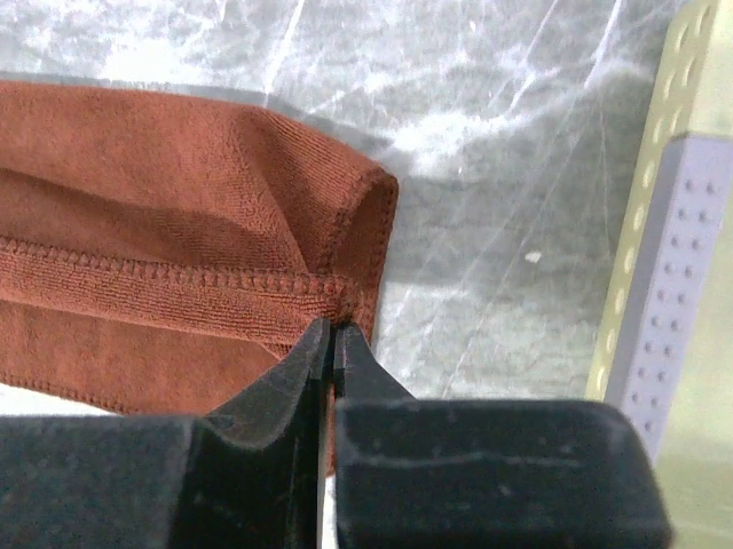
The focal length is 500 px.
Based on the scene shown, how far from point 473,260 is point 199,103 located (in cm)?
12.9

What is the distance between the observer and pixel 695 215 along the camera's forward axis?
0.11 meters

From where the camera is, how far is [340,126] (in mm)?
205

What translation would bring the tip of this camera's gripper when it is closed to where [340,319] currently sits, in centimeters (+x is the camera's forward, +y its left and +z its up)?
(0.7, -0.1, 0.4)

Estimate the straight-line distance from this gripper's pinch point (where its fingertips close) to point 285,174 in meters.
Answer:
0.07

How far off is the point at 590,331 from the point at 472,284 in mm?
49

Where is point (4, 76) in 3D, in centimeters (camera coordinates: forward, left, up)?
(22.9, 17.2, 9.4)

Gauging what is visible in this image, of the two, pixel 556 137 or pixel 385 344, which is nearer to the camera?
pixel 556 137

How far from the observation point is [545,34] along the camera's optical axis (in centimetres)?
18.7

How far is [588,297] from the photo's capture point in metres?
0.20

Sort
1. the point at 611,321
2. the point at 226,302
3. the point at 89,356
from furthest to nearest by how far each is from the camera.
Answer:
1. the point at 89,356
2. the point at 611,321
3. the point at 226,302

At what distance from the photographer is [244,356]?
217mm

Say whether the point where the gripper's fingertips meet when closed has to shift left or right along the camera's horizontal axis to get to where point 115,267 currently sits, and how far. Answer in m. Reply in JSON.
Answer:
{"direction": "left", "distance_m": 0.075}

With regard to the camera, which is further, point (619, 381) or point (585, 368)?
point (585, 368)

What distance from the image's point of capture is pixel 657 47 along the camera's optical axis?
0.596 ft

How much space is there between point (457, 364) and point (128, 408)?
0.16m

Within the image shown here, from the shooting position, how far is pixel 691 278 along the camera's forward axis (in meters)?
0.11

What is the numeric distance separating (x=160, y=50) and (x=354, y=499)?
233 millimetres

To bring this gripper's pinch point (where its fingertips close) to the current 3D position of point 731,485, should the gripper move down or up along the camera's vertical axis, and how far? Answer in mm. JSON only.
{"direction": "down", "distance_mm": 64}

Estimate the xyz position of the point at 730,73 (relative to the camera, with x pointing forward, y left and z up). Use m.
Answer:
(0.107, -0.078, 0.043)

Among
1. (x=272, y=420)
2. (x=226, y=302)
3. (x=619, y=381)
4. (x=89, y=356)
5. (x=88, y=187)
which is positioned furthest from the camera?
(x=89, y=356)

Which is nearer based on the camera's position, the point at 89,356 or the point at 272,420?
the point at 272,420

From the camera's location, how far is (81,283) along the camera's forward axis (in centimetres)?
16.4

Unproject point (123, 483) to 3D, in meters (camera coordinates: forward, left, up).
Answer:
(0.031, 0.015, -0.013)

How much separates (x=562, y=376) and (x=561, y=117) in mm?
102

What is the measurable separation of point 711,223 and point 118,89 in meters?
0.23

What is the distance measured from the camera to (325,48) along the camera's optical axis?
202mm
